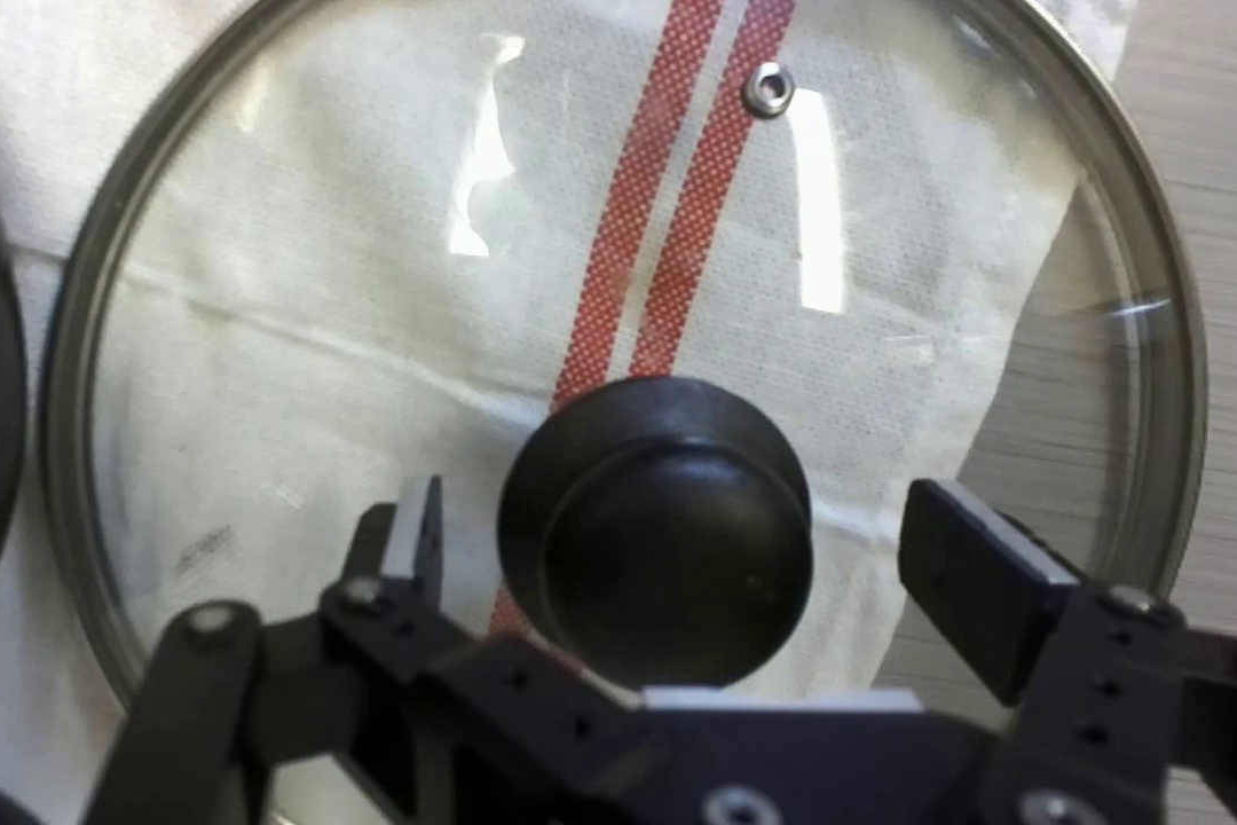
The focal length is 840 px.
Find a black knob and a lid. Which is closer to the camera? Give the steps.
Black knob: pixel (674, 550), depth ≈ 14.1 cm
Lid: pixel (486, 321), depth ≈ 18.9 cm
Comparison: 14.1 < 18.9
Answer: black knob
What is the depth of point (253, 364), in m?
0.190
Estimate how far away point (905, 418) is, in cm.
19.6
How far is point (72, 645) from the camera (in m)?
0.203
